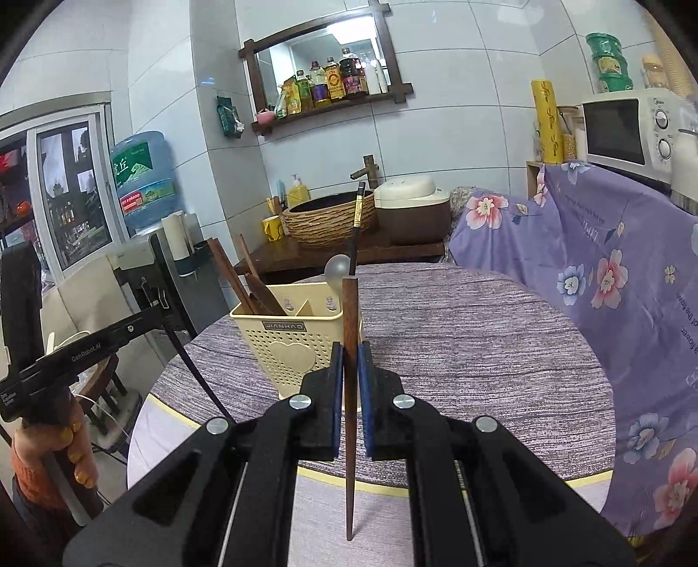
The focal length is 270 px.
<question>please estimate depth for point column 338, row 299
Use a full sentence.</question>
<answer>From the viewpoint of this photo, point column 338, row 299 is 31.6 cm away.</answer>
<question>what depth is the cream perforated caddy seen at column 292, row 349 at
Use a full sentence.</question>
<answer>From the lens, the cream perforated caddy seen at column 292, row 349 is about 28.4 cm away.</answer>
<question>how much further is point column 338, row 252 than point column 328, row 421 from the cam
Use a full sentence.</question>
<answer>The offset in depth of point column 338, row 252 relative to point column 328, row 421 is 80.8 cm.</answer>
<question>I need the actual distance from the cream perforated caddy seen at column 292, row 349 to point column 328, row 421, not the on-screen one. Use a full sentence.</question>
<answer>Measured in 3D, the distance from the cream perforated caddy seen at column 292, row 349 to point column 328, row 421 is 22.1 cm.</answer>
